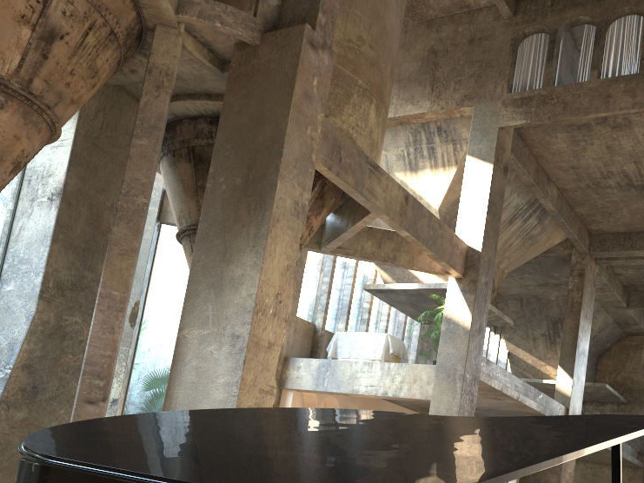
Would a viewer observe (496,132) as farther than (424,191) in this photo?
No

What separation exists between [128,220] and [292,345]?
29.8ft

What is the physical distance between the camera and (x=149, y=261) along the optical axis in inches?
569

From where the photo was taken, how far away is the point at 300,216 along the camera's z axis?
904 cm

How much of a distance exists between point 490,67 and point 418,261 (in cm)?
438

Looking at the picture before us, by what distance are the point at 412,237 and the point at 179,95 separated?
14.5 feet

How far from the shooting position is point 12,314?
10.3 metres

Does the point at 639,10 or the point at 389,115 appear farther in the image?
the point at 389,115

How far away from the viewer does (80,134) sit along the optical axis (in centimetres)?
1092

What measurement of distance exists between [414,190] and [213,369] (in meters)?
10.3

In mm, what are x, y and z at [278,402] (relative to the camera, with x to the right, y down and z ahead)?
(-978, 3571, 16768)

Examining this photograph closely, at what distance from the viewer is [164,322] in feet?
184

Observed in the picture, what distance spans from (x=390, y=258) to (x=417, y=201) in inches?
70.4

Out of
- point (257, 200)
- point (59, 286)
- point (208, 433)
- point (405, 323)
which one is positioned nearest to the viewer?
point (208, 433)

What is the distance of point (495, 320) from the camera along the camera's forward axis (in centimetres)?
1926

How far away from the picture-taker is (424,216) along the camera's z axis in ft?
44.3

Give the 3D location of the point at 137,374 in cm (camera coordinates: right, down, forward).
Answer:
(-1296, 929, 5313)

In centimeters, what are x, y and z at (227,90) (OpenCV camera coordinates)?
(-114, -178, 972)

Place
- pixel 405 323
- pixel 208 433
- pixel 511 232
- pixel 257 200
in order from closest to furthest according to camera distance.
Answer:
pixel 208 433
pixel 257 200
pixel 511 232
pixel 405 323

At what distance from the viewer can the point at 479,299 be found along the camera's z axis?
14.7m

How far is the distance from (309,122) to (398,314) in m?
13.0

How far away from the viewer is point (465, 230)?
15.2 metres

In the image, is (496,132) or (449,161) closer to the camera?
(496,132)
